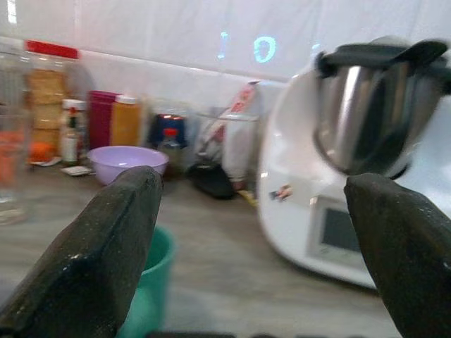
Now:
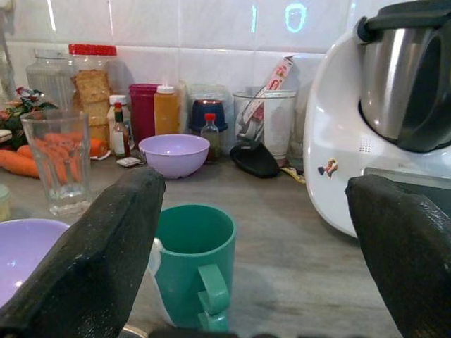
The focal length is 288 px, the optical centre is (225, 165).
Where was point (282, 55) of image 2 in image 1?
[248, 80]
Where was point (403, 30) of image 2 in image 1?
[356, 68]
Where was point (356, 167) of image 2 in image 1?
[309, 194]
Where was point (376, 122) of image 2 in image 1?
[330, 152]
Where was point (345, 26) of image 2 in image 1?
[307, 60]
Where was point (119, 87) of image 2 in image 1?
[77, 92]
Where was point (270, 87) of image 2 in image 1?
[233, 109]
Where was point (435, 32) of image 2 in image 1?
[384, 72]
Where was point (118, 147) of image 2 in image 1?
[69, 154]
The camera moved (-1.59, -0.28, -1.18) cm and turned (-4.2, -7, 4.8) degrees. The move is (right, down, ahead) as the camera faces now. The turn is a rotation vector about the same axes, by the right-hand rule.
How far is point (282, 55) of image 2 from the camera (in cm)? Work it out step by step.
In image 1: (248, 80)
Lens distortion: small
Corrected for the turn = (248, 80) rotated by (4.2, 7, -4.8) degrees = (276, 52)
Disparity in x = 276 - 282 = -6 px, too small to triangulate
Estimated depth ≈ 63.5 cm
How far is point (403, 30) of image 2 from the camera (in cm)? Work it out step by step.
In image 1: (356, 68)
Lens distortion: small
Corrected for the turn = (356, 68) rotated by (4.2, 7, -4.8) degrees = (395, 23)
Disparity in x = 395 - 403 = -8 px, too small to triangulate
Estimated depth ≈ 36.2 cm
